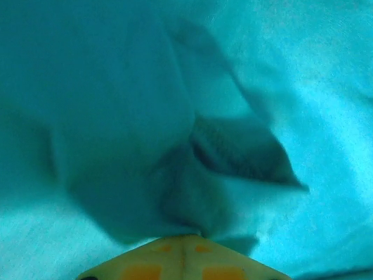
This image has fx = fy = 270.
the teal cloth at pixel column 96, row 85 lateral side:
left
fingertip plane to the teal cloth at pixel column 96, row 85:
0.005 m
